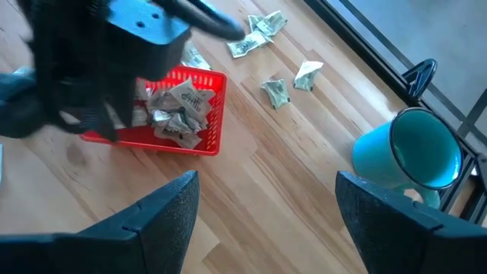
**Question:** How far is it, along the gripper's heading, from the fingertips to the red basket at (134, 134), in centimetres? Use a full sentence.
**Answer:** The gripper's remaining advance to be level with the red basket is 21 cm.

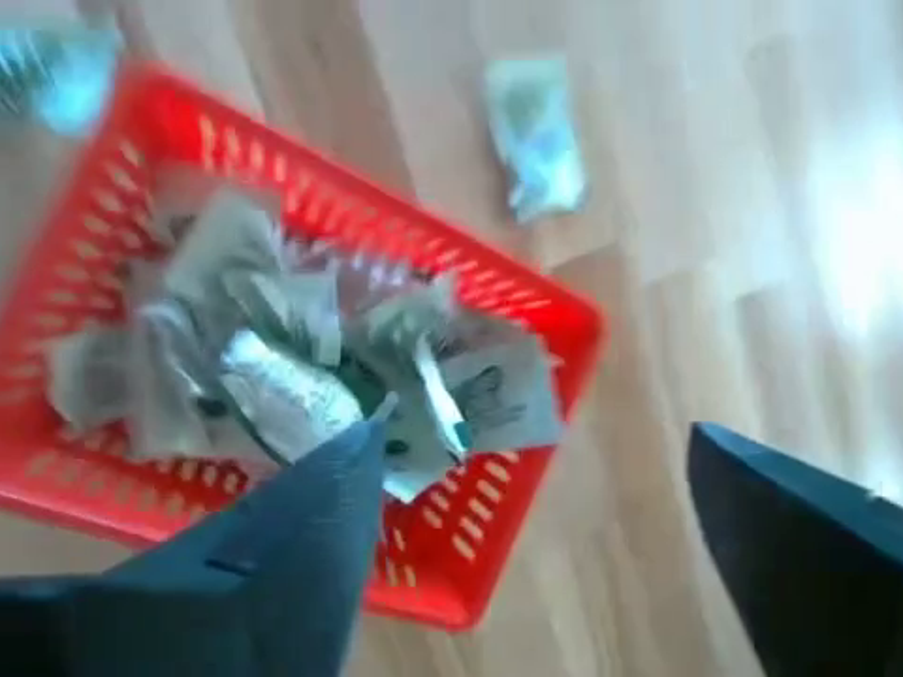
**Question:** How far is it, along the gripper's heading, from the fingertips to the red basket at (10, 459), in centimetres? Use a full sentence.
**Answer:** The gripper's remaining advance to be level with the red basket is 4 cm.

